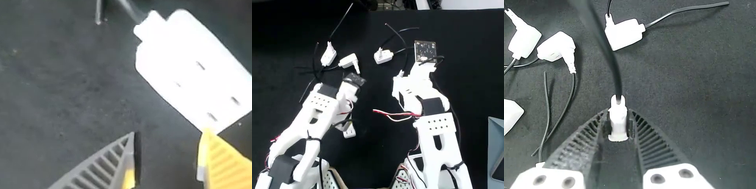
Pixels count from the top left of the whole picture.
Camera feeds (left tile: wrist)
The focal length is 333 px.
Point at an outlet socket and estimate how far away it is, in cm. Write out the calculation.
Position in the image: (195, 73)
Endpoints: (144, 20), (238, 119)
Span in the image = √((238 − 144)² + (119 − 20)²) = 137 px
Real span ≈ 5.9 cm
Distance = focal length × real span ÷ span in the image = 333 × 5.9 ÷ 137 = 14.3 cm
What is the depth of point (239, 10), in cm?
13.8
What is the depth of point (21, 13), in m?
0.139
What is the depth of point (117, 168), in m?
0.106
